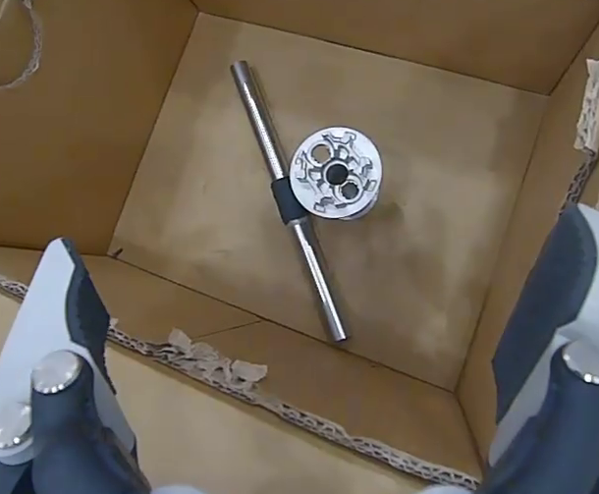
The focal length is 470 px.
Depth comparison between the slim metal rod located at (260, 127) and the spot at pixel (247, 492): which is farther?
the slim metal rod located at (260, 127)
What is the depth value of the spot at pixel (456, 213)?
around 33 centimetres
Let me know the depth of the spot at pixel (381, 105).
around 35 centimetres
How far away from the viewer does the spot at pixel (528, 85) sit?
around 31 centimetres
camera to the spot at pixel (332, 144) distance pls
around 29 centimetres
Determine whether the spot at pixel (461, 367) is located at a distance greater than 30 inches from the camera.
nope
